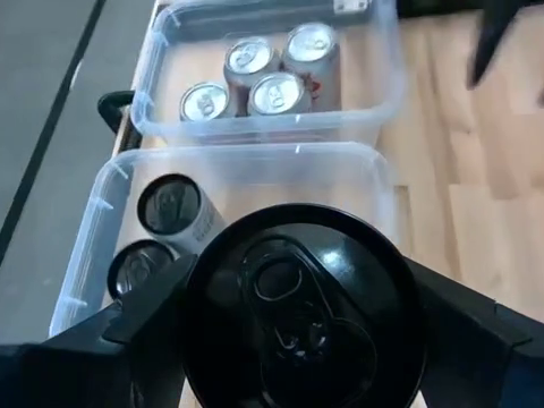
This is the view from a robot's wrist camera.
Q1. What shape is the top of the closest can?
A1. Round

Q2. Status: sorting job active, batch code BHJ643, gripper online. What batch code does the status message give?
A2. The batch code is BHJ643.

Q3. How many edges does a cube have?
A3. 12 edges

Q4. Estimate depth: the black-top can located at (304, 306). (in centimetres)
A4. 7.9 cm

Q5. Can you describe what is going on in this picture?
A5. A black-topped can is close to the camera, between the dark jaws of a gripper. Beyond it are two clear plastic bins on a wooden surface, the farther one holding cans with silver tops and the nearer one holding cans with black tops. A grey floor is visible to the left.

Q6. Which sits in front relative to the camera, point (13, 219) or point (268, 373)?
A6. Point (268, 373)

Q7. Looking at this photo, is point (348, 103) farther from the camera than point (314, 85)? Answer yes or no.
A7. Yes

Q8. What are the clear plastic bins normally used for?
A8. Storing and sorting items

